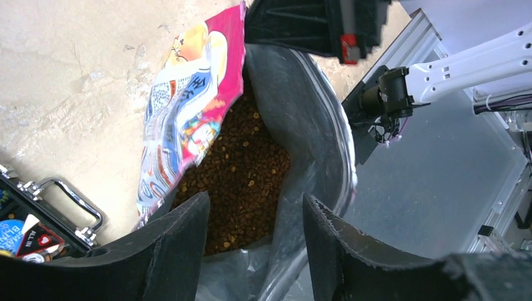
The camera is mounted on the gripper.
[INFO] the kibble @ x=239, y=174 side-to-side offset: 35 mm left
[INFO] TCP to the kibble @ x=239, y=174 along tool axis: 147 mm
